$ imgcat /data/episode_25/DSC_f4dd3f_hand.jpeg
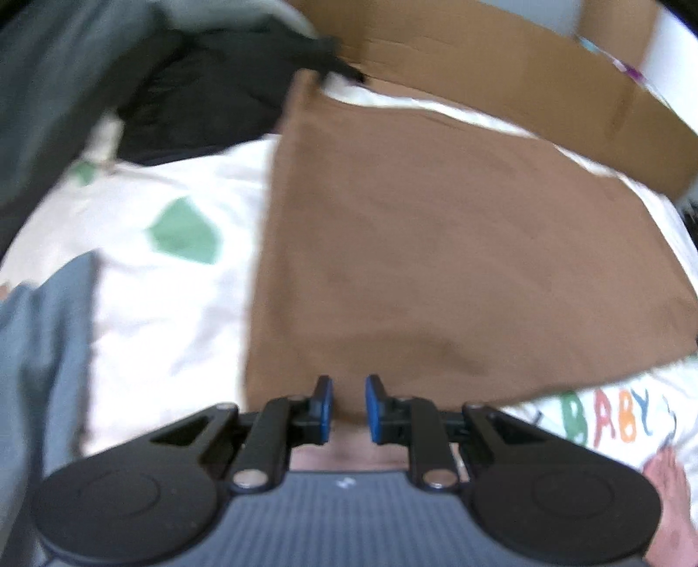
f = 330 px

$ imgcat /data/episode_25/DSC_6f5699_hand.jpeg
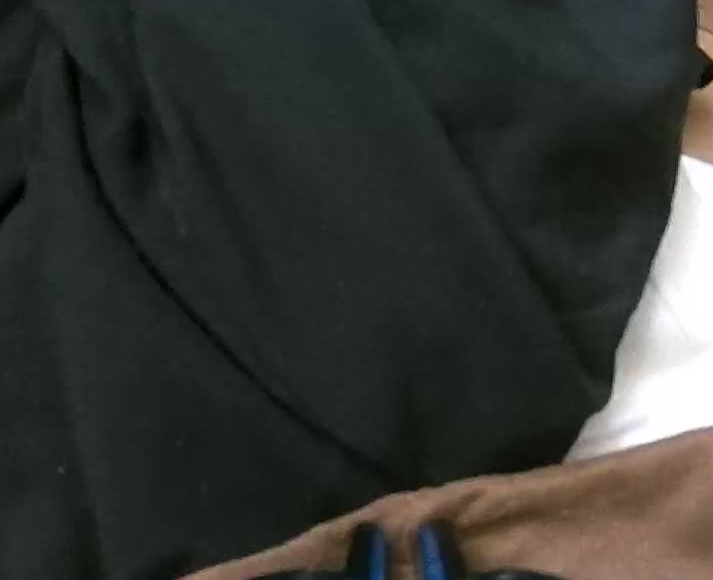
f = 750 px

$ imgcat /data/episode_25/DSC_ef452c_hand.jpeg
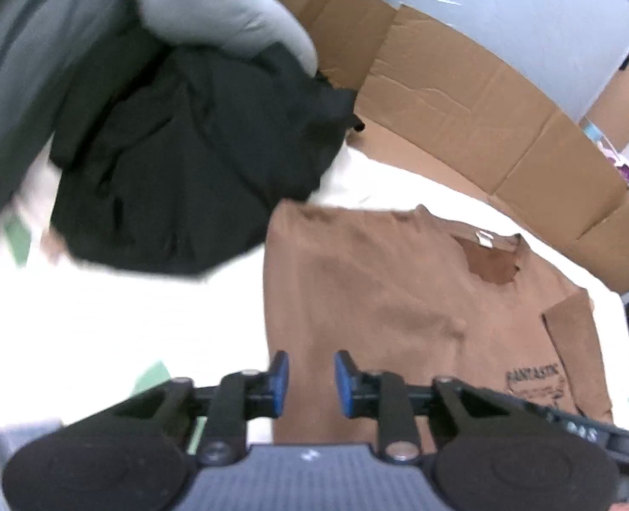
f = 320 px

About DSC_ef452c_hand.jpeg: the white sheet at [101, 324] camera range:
185 mm.
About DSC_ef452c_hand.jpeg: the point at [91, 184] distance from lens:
230 mm.
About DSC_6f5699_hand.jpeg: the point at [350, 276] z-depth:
138 mm.
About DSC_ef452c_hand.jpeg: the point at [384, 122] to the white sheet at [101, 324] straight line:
528 mm.
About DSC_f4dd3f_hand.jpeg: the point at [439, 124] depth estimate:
326 mm.
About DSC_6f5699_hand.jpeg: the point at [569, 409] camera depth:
146 mm.
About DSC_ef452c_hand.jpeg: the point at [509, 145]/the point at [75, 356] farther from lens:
The point at [509, 145].
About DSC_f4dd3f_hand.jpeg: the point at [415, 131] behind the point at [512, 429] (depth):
226 mm.
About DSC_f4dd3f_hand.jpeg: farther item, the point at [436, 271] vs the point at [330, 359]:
The point at [436, 271].
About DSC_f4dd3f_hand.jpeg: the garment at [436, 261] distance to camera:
208 mm.
